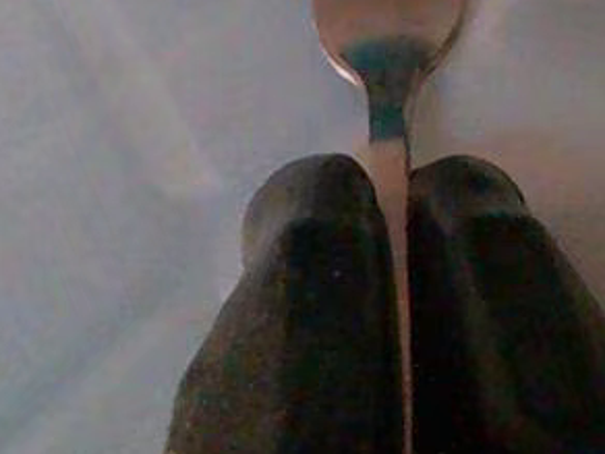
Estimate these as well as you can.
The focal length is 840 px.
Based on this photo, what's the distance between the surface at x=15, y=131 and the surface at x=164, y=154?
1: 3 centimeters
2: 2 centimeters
1
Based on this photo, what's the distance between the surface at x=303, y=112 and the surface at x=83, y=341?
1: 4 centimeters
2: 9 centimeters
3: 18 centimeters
1
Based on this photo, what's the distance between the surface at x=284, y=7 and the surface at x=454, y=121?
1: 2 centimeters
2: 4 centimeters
2
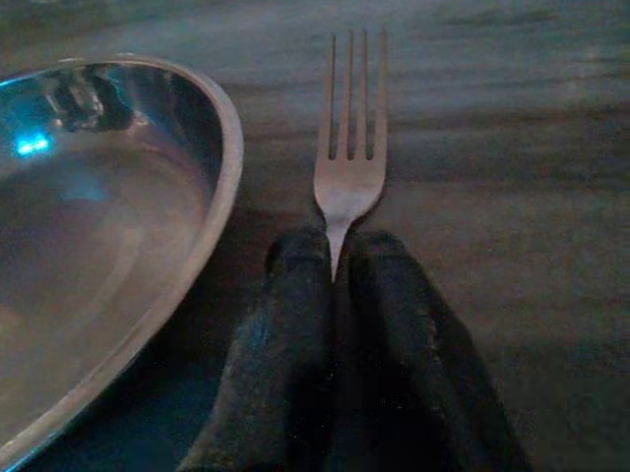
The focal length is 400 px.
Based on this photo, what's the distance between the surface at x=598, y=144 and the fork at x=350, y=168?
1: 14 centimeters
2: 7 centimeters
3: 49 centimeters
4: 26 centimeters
2
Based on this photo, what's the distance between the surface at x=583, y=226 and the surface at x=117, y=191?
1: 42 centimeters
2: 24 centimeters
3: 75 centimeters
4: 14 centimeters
4
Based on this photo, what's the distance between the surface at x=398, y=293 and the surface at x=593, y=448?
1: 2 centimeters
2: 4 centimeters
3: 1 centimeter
2
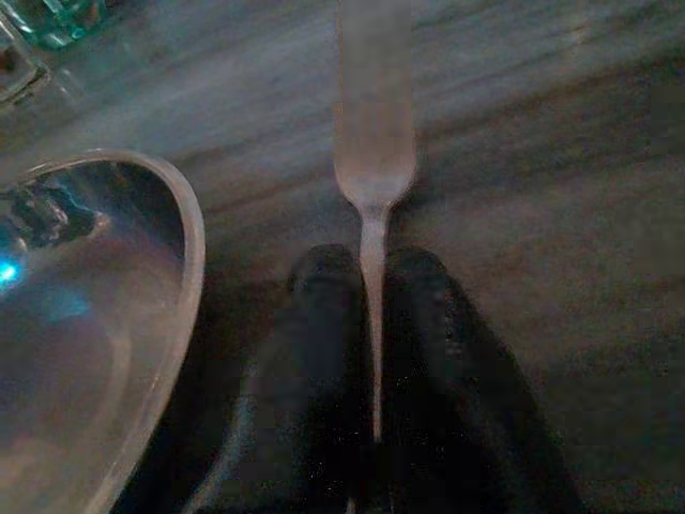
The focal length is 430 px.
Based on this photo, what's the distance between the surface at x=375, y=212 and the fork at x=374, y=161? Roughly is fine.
2 centimeters.
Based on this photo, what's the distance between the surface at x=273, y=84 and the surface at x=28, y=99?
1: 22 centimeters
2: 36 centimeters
1
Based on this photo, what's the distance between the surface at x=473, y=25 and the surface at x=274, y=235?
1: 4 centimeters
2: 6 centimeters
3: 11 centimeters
3
